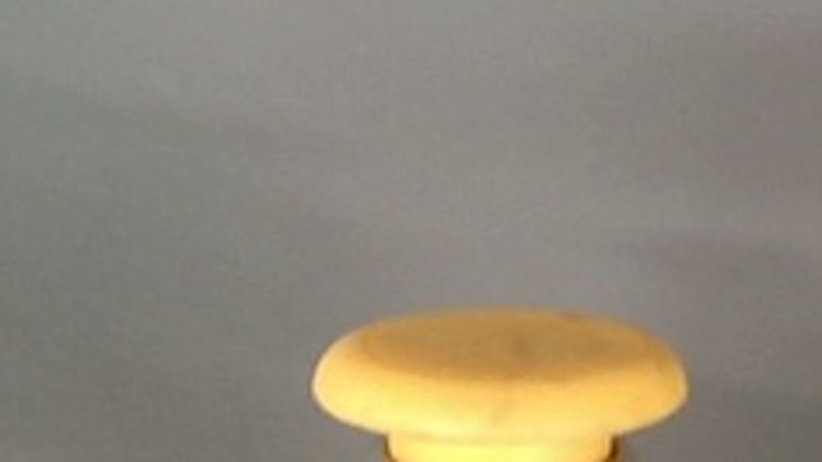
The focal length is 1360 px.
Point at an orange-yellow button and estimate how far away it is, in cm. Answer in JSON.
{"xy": [501, 397], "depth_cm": 14.1}
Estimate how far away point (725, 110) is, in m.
0.262
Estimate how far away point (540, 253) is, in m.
0.272
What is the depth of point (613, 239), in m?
0.270
